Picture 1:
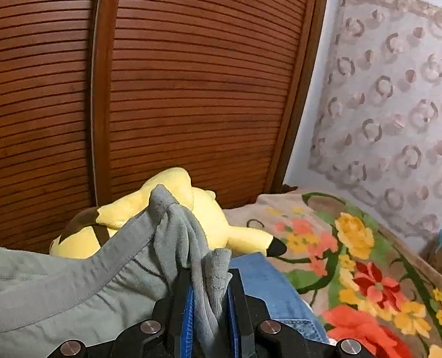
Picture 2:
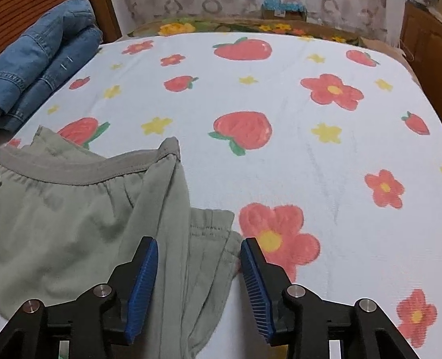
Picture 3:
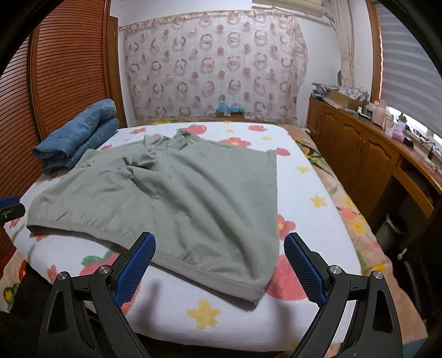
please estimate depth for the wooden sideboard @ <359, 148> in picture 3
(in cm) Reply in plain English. It's about 103.8 centimetres away.
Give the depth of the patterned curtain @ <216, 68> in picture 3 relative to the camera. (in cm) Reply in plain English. Depth: 170.3 centimetres.
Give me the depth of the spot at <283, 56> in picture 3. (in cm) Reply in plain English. Maybe 149.9 centimetres.
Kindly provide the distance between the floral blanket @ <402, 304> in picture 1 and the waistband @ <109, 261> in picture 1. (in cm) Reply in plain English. approx 83.5 centimetres
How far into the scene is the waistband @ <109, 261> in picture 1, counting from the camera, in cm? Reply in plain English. Close to 13.7 centimetres.
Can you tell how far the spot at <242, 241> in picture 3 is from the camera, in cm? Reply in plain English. Depth: 17.5 centimetres.
